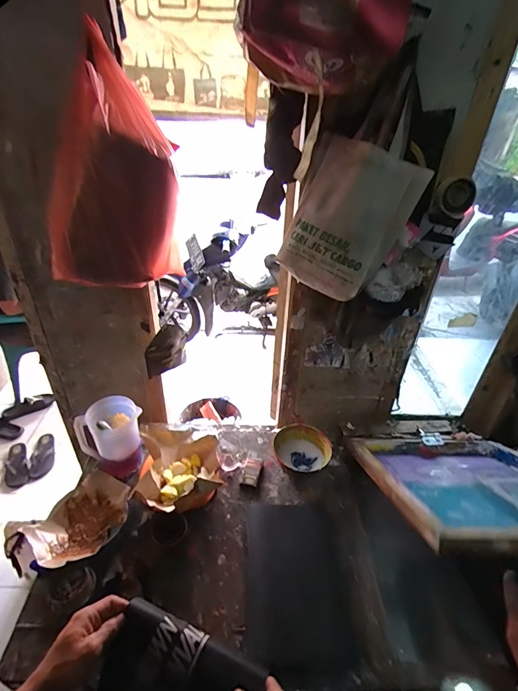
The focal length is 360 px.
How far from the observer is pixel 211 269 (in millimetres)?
2508

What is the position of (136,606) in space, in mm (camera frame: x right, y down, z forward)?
(-171, 363, 499)

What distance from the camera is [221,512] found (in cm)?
102.8

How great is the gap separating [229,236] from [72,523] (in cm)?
172.1

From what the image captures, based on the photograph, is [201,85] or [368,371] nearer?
[368,371]

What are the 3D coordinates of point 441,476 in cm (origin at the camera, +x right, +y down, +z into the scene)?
(48.0, 34.7, 98.5)

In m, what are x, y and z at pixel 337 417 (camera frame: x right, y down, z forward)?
(0.283, 0.258, 1.323)

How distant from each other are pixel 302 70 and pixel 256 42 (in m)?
0.09

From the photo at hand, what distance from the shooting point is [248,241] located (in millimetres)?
2435

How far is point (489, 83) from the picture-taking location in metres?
0.79

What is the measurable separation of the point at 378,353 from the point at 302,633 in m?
0.77

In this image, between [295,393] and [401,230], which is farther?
[295,393]

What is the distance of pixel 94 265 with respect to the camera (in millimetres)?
722

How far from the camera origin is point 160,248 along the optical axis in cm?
74.1

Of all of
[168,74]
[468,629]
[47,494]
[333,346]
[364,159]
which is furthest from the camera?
[168,74]

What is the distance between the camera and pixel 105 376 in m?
1.23

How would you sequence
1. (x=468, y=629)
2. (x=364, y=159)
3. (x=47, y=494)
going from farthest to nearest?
(x=47, y=494)
(x=468, y=629)
(x=364, y=159)

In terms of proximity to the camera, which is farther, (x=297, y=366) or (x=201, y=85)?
(x=201, y=85)

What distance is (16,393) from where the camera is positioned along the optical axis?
8.049ft

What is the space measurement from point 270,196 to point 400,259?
1.143ft

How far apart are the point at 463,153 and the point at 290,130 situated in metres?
0.42

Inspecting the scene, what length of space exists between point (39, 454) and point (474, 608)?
2.17 m

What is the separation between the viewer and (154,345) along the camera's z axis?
104.4cm
